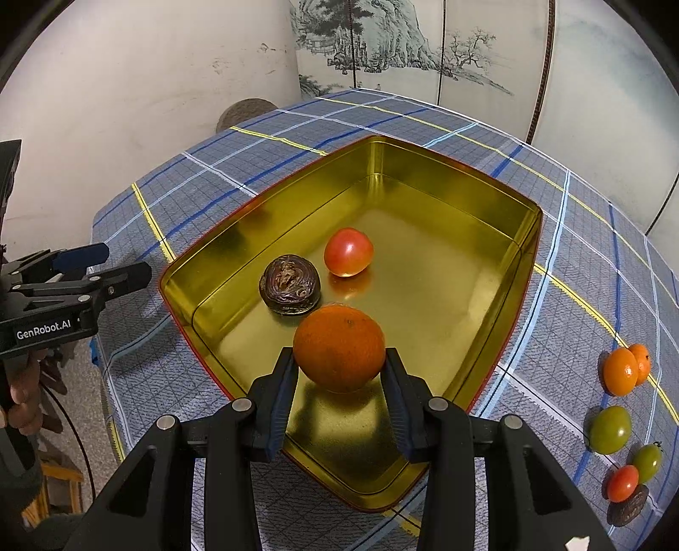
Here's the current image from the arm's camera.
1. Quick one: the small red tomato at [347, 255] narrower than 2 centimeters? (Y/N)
N.
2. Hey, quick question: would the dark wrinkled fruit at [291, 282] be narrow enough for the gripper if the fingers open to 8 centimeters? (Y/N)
Y.
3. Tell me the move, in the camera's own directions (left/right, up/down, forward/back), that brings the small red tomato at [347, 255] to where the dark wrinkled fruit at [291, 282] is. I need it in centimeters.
Left: 3.4 centimeters / down: 1.7 centimeters / back: 1.0 centimeters.
